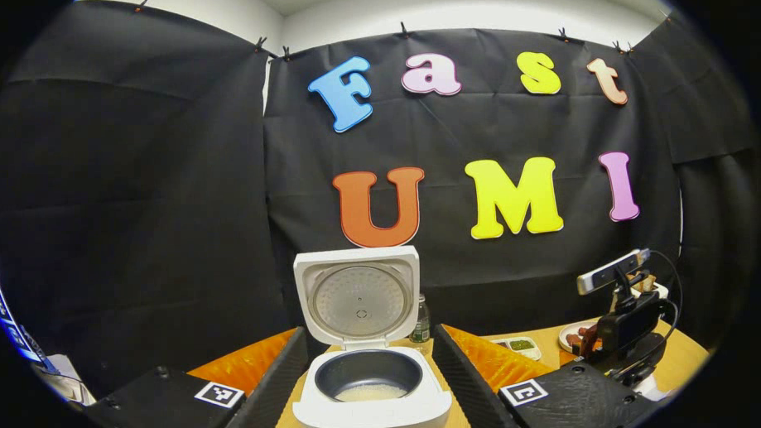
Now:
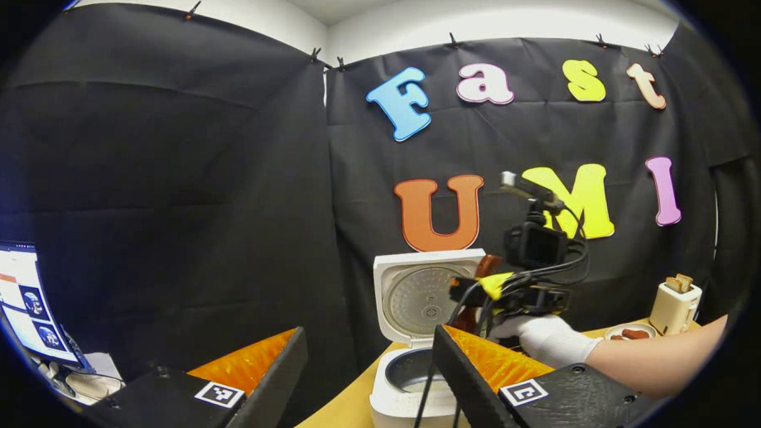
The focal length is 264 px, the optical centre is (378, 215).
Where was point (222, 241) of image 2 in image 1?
[154, 238]
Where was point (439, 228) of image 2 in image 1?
[378, 222]
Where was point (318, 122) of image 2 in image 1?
[256, 113]
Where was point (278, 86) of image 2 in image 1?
[217, 76]
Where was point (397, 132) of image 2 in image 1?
[337, 122]
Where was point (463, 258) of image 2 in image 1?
[390, 257]
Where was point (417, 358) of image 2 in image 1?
[352, 362]
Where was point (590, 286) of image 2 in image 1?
[538, 282]
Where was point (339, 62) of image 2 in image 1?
[285, 51]
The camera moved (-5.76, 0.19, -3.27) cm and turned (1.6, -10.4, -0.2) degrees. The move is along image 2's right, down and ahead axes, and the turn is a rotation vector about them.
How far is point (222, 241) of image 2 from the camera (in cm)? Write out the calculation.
In image 1: (154, 238)
Lens distortion: too large to triangulate
Depth ≈ 62.7 cm
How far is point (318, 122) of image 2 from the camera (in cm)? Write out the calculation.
In image 1: (256, 113)
Lens distortion: too large to triangulate
Depth ≈ 97.1 cm
